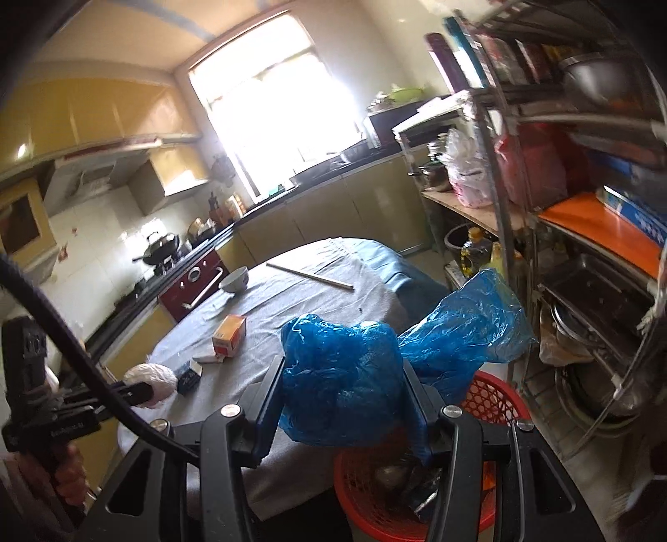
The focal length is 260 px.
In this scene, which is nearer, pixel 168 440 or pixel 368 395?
pixel 168 440

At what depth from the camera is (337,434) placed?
97 mm

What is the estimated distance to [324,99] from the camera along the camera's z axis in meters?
1.798

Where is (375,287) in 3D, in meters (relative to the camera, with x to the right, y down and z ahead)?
(0.065, -0.010, 0.436)

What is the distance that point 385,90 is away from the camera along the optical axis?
163.8 centimetres

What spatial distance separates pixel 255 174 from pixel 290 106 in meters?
0.740

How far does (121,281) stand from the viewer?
122.6 cm

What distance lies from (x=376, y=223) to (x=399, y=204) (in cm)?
20.0

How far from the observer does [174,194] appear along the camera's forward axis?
155.2 centimetres

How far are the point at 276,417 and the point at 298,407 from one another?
0.012 meters

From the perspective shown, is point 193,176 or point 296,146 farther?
point 296,146

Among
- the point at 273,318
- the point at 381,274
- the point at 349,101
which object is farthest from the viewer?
the point at 349,101

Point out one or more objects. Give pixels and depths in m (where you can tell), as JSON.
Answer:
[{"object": "red mesh basket", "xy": [495, 395]}, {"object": "stove", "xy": [167, 267]}, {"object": "crumpled blue plastic bag", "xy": [345, 375], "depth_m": 0.094}]

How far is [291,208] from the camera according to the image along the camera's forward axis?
169.3 cm

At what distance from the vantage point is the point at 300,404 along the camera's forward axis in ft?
0.323

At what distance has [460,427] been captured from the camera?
0.068 m

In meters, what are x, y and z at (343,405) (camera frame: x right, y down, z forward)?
(0.002, 0.042, 0.091)

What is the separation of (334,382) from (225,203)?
2458 millimetres
